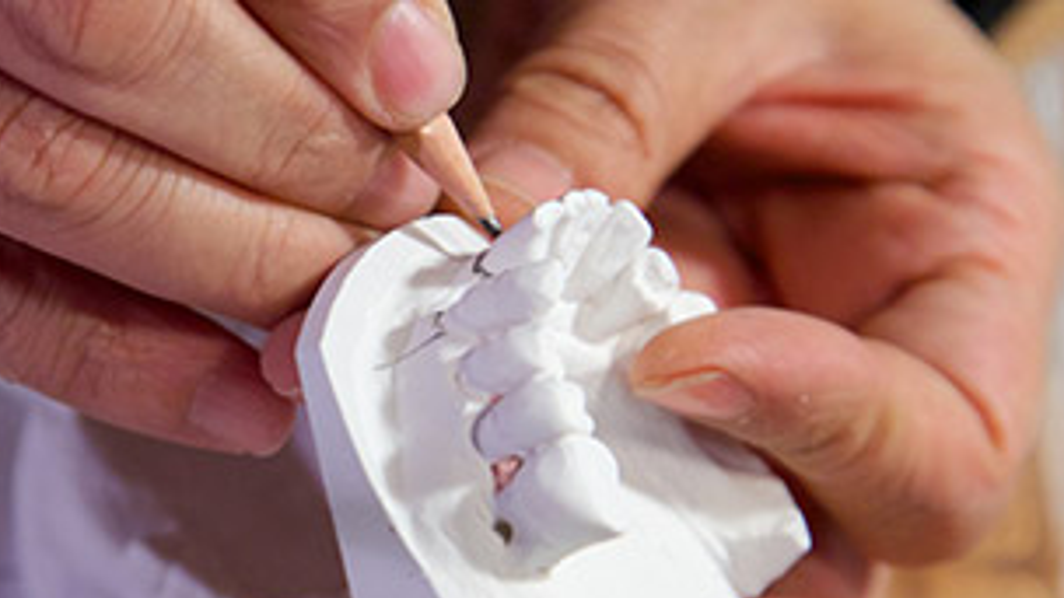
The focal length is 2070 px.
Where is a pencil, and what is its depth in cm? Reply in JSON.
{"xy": [453, 169], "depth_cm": 24.2}
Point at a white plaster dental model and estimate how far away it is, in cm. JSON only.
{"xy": [523, 480], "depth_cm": 21.9}
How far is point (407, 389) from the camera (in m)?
0.230
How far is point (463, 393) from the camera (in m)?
0.228
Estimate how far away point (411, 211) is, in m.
0.249
